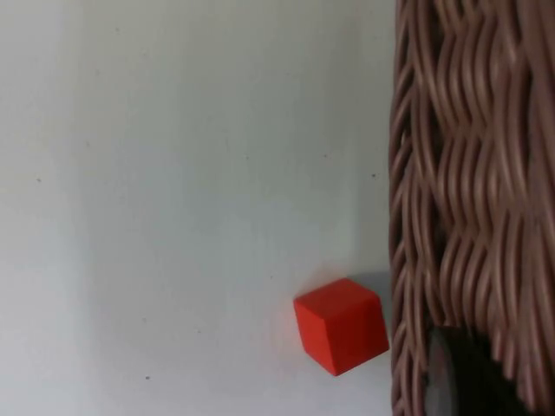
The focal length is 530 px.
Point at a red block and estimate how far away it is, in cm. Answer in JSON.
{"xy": [340, 325], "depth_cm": 22.9}
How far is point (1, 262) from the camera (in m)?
0.20
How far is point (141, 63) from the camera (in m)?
0.20
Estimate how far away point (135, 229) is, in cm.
21.3
